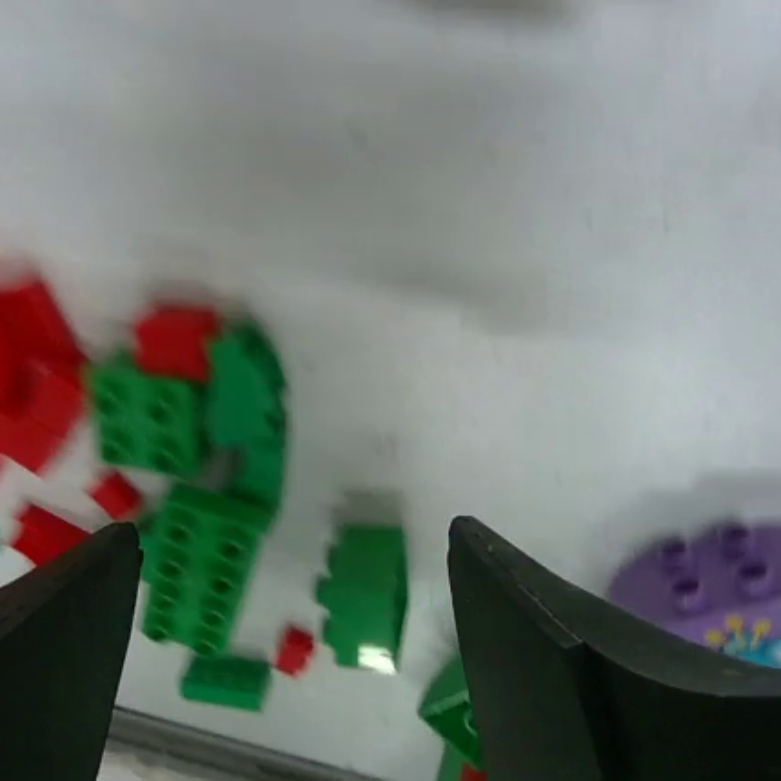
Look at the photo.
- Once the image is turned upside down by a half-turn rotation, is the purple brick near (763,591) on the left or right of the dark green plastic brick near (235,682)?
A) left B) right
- A
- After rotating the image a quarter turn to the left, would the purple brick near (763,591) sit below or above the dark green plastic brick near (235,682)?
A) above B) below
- A
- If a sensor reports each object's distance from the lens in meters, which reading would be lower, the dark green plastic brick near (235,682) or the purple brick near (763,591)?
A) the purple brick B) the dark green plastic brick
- A
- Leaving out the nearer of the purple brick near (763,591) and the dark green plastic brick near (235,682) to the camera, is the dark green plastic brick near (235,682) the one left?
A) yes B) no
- A
